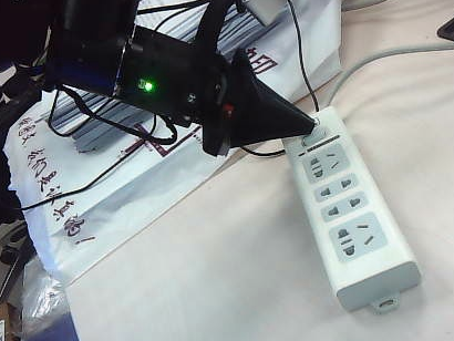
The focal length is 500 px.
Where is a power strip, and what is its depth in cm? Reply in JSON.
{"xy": [365, 252], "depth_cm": 32.8}
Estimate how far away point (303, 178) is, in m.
0.401
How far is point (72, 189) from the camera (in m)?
0.555
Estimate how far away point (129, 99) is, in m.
0.365
